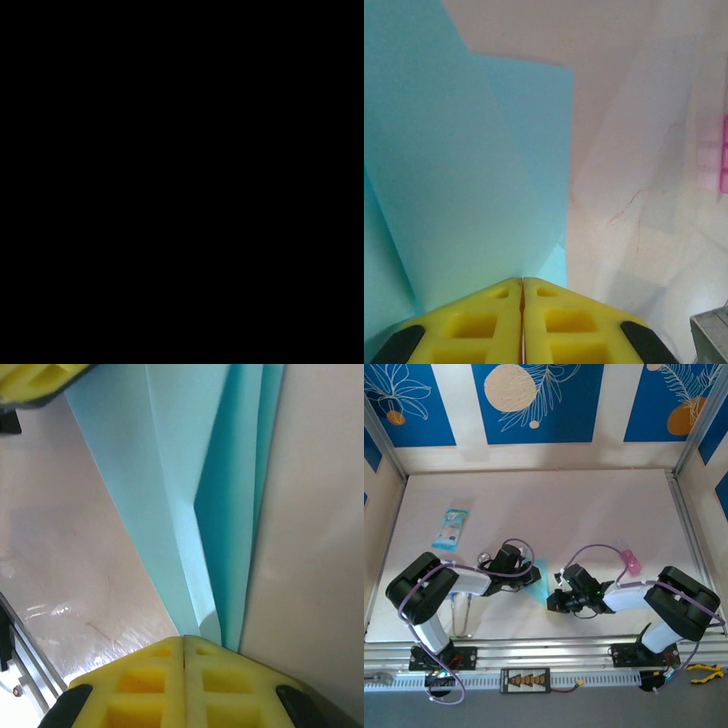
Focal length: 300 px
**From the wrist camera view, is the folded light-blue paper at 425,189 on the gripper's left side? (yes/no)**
yes

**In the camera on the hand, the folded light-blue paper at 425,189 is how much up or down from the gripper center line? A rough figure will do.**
up: 40 mm

